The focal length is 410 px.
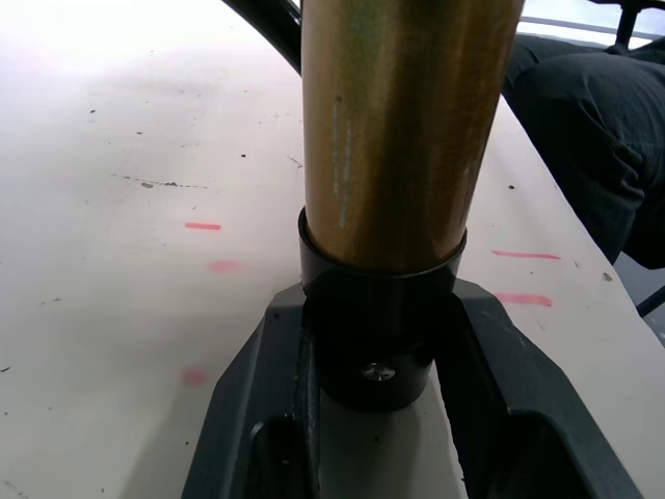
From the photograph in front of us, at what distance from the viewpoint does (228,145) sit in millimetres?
161

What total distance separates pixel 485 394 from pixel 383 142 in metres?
0.040

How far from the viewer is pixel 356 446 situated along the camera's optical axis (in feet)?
0.278

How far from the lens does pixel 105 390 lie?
9.0 centimetres

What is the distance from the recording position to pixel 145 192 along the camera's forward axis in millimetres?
138

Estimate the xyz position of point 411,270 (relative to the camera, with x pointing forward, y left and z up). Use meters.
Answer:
(0.065, -0.012, -0.003)

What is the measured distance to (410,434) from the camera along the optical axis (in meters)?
0.087

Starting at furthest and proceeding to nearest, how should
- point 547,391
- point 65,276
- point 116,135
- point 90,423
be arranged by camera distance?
1. point 116,135
2. point 65,276
3. point 90,423
4. point 547,391

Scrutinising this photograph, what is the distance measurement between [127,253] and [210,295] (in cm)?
3.1

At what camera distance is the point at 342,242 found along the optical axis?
64 millimetres

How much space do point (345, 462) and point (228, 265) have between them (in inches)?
2.41

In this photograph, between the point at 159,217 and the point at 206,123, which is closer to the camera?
the point at 159,217

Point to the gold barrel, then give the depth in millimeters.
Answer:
(405,126), 54 millimeters

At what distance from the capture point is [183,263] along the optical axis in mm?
117

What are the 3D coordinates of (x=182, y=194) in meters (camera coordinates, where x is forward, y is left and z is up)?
(0.138, 0.052, 0.018)

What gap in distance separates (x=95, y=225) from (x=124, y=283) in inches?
1.12

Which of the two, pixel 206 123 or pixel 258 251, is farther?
pixel 206 123

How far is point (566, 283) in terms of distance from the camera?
12.2 cm
